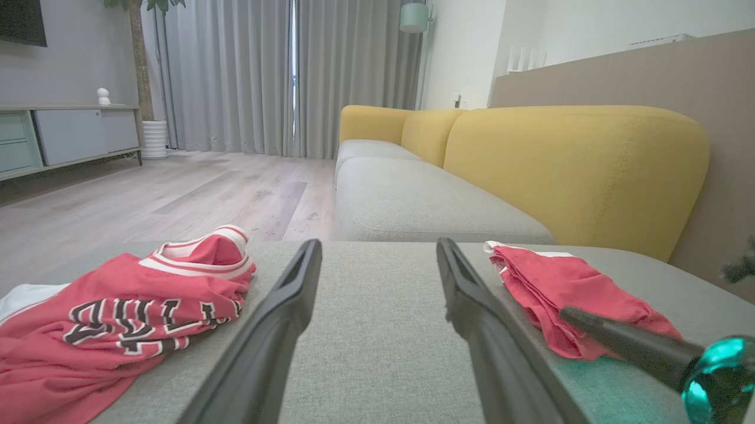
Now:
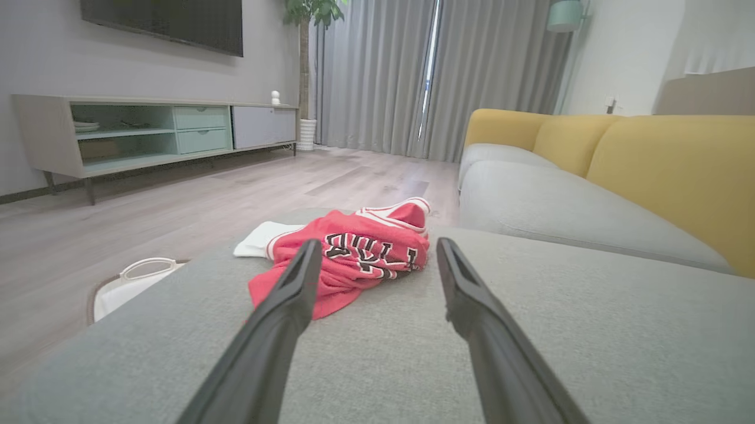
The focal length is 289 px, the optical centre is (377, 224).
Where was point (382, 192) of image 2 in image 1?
[254, 199]
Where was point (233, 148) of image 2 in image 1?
[45, 165]
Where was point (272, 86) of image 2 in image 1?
[99, 82]
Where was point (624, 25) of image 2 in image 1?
[461, 29]
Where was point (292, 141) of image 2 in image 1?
[135, 148]
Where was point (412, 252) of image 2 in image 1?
[206, 307]
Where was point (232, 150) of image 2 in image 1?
[43, 167]
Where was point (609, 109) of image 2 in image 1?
[456, 104]
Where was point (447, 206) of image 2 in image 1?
[326, 206]
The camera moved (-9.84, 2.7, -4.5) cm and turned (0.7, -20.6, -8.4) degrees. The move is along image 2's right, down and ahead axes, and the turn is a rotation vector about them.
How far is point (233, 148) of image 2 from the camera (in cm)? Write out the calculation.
In image 1: (45, 165)
Lens distortion: too large to triangulate
Estimated depth ~ 220.4 cm
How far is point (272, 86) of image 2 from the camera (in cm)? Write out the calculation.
In image 1: (99, 82)
Lens distortion: too large to triangulate
Estimated depth ~ 302.6 cm
